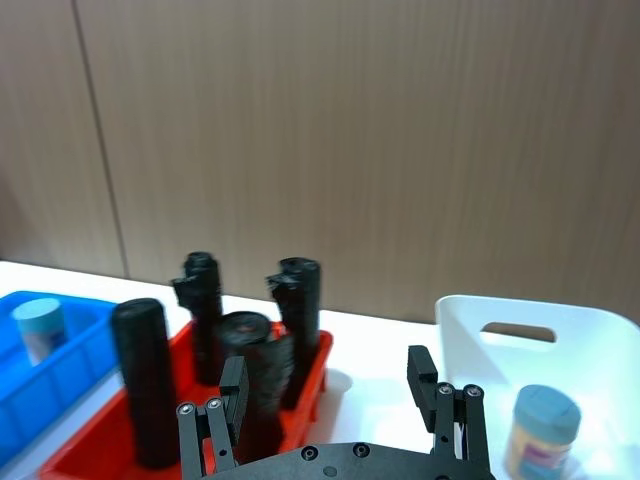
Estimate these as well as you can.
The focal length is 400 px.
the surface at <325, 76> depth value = 0.514 m
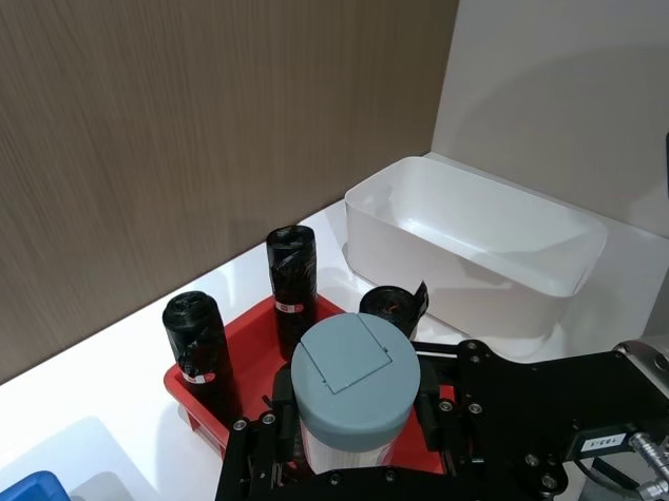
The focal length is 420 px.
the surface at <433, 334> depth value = 0.520 m
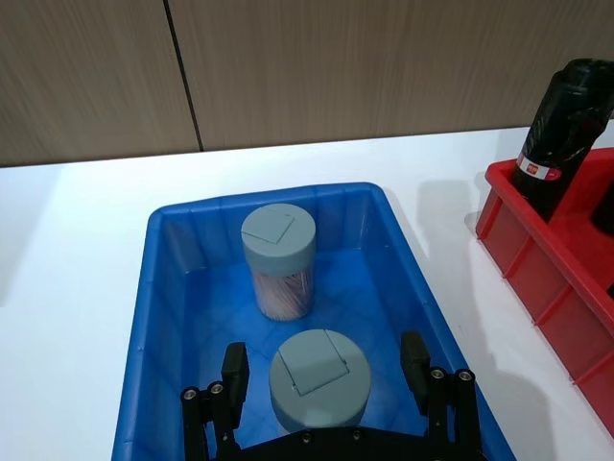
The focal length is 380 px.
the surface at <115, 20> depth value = 0.355 m
